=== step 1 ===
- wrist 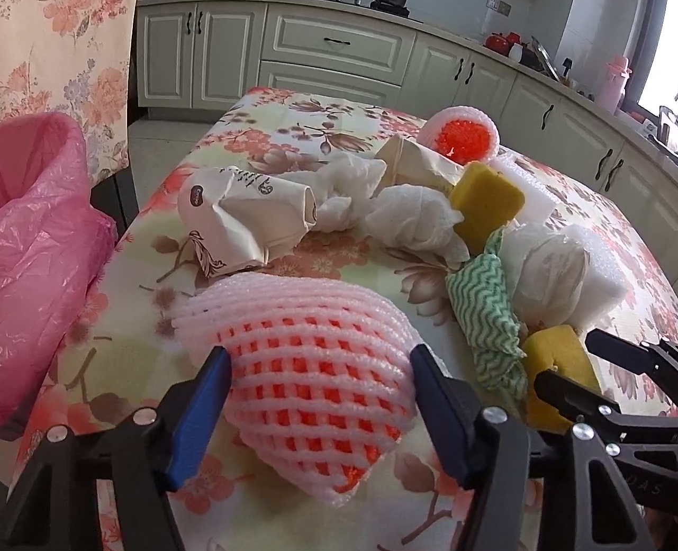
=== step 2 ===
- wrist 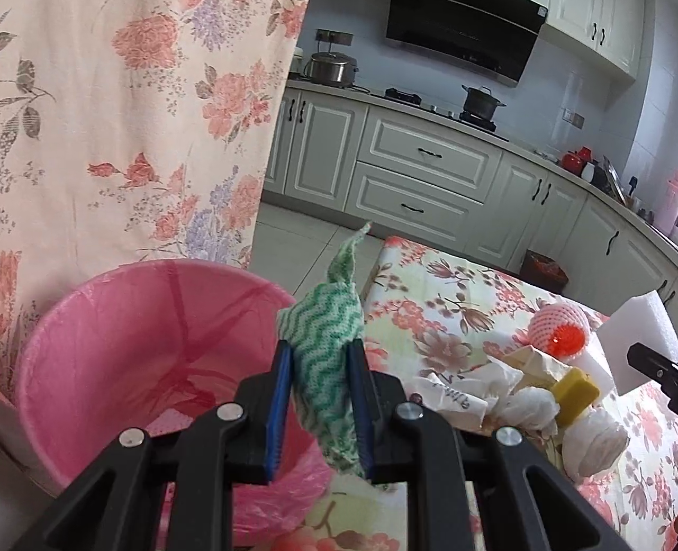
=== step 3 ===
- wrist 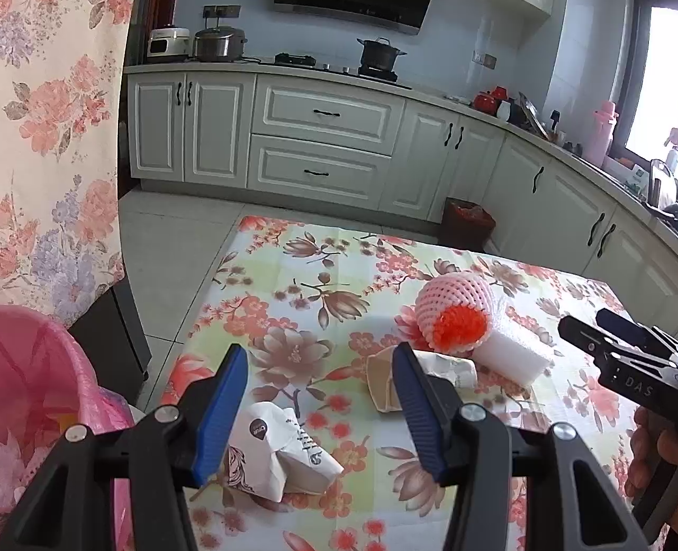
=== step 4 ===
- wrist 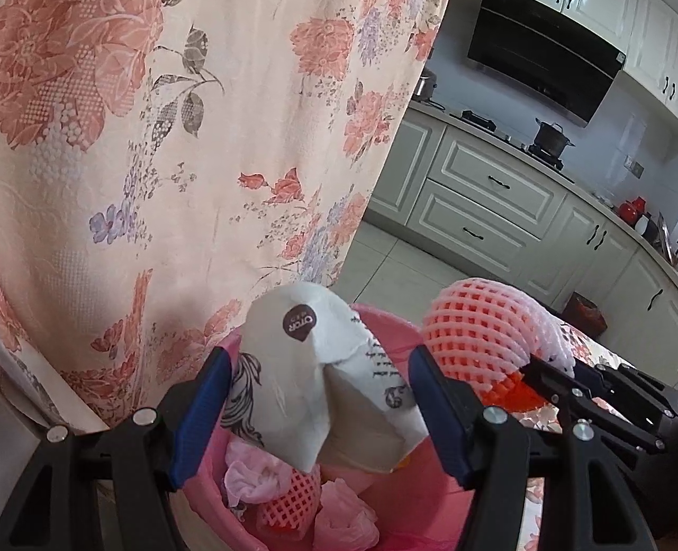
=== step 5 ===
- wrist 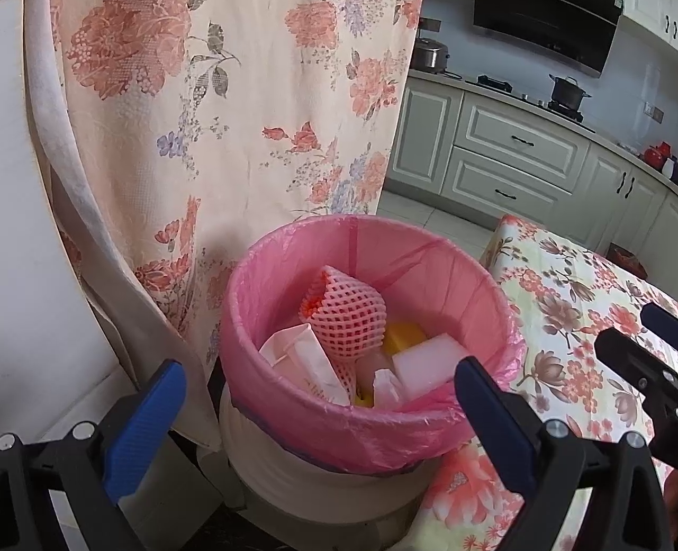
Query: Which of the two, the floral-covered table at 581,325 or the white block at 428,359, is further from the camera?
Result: floral-covered table
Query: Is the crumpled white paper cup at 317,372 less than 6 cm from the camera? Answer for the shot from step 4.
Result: Nope
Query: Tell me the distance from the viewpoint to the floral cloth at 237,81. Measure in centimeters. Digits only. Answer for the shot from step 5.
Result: 27.2
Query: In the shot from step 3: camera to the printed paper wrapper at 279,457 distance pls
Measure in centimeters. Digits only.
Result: 18.5
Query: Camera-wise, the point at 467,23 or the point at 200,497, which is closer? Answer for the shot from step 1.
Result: point at 200,497
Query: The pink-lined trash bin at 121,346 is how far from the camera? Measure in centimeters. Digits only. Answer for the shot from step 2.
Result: 27.1
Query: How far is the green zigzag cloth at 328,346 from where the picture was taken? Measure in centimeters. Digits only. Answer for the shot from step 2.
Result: 11.5
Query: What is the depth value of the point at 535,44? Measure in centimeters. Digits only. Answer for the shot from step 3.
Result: 139.0
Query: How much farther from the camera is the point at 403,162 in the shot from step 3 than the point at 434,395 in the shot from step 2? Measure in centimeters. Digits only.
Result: 137.0
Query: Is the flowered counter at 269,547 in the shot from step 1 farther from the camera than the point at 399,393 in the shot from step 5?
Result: Nope
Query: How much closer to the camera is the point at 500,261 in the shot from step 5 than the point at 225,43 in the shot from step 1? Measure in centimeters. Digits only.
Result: 83.9
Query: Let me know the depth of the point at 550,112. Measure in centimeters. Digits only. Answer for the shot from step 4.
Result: 159.8
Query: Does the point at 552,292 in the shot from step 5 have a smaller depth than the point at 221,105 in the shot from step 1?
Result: Yep
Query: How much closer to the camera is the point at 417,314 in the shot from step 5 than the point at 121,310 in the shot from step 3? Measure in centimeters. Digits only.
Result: 26.7
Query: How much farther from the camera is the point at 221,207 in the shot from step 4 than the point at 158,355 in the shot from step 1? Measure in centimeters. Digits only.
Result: 12.5
